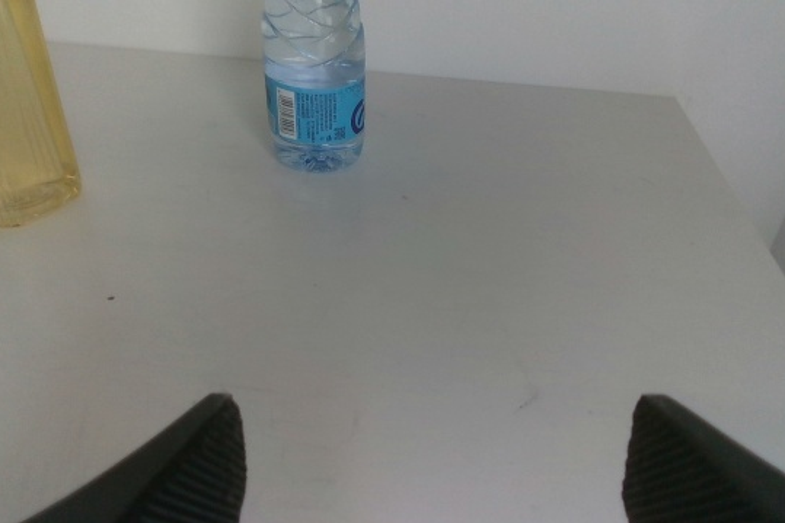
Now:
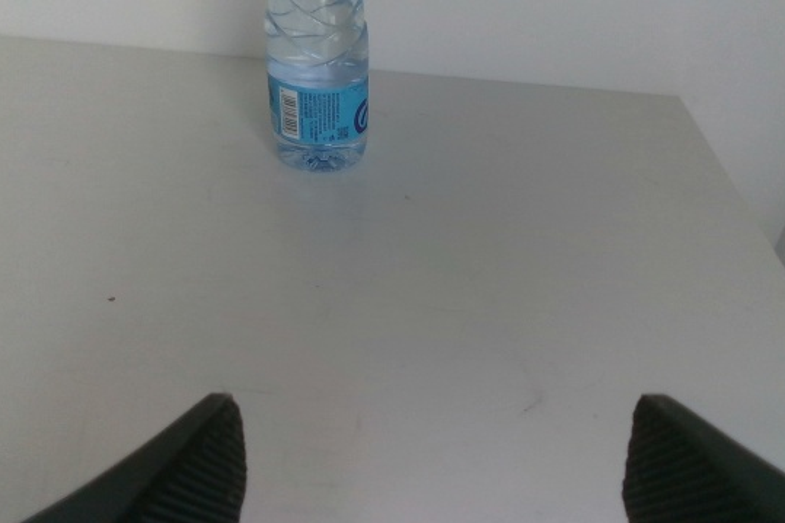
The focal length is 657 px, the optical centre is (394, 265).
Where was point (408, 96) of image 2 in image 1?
[405, 97]
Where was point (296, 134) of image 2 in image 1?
[293, 134]
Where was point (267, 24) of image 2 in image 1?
[264, 25]
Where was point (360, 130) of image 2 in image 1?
[357, 130]
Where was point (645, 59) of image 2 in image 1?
[641, 59]
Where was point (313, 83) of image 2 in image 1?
[310, 84]
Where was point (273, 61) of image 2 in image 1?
[270, 62]
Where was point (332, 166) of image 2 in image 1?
[330, 167]
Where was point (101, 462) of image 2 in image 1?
[100, 459]
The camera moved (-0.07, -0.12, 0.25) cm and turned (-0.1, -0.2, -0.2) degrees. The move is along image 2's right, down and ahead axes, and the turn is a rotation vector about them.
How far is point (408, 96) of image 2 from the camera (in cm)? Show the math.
Match in image 1: (405, 97)
Lens distortion: small
With the camera's turn undone = (405, 97) rotated by (0.1, 0.2, 0.2) degrees = (408, 96)
Disparity in x = 408 - 408 = 0 px, too small to triangulate
Estimated depth ≈ 58.6 cm
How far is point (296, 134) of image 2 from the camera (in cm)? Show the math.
Match in image 1: (293, 134)
Lens distortion: small
With the camera's turn undone = (293, 134) rotated by (0.1, 0.2, 0.2) degrees = (296, 133)
Disparity in y = 133 - 134 = -1 px, too small to triangulate
Estimated depth ≈ 43.9 cm
